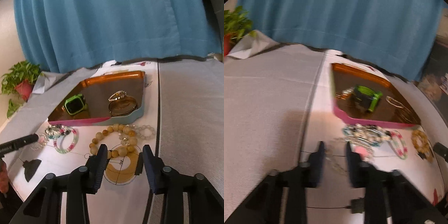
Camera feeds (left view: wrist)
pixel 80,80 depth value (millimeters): 551
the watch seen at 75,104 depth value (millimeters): 270
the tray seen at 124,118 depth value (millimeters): 190
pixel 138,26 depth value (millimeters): 401
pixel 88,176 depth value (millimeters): 72
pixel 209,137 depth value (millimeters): 119
